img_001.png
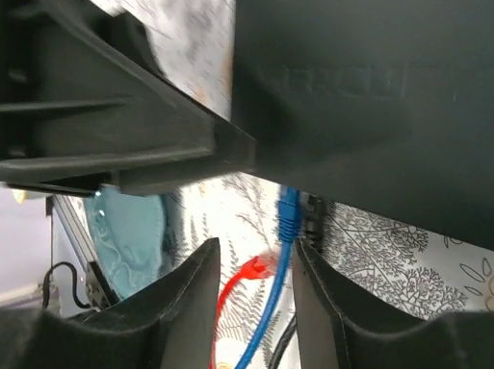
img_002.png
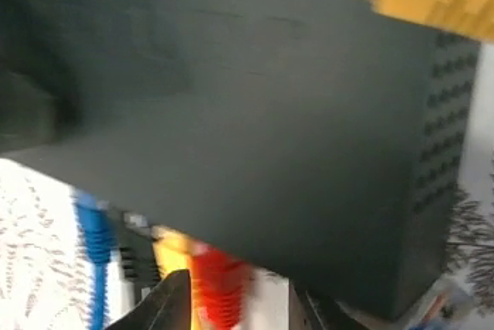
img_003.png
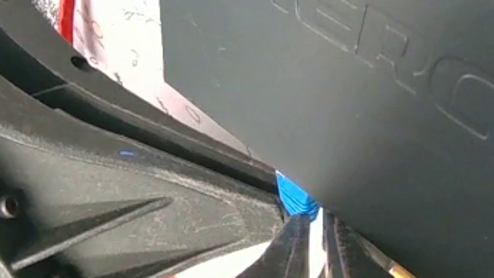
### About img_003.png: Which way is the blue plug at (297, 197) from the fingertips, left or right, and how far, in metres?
0.005 m to the left

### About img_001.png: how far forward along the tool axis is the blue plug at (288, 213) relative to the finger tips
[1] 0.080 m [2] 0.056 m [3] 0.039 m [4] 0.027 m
[3] 0.039 m

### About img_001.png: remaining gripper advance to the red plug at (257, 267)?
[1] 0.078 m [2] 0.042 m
[2] 0.042 m

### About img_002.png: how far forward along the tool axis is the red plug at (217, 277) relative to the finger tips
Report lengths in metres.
0.007 m

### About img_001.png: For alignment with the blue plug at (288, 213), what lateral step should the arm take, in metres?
0.016 m to the right

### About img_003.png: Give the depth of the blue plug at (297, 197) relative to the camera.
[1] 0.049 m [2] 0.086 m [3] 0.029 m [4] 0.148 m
[4] 0.148 m

